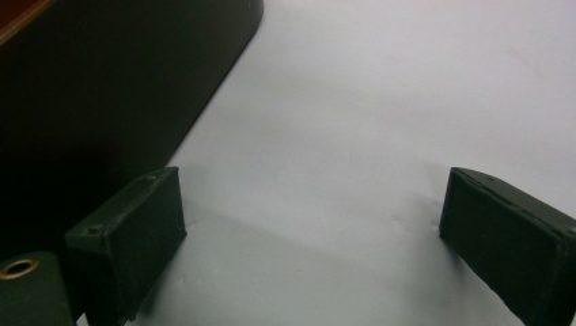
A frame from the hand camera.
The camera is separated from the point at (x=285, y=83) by 16.6 centimetres.
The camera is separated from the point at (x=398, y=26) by 18.4 centimetres.
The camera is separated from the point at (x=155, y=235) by 8.0 centimetres.
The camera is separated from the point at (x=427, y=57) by 17.1 centimetres.
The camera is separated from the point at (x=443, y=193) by 13.3 centimetres.
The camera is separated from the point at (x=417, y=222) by 12.7 centimetres.
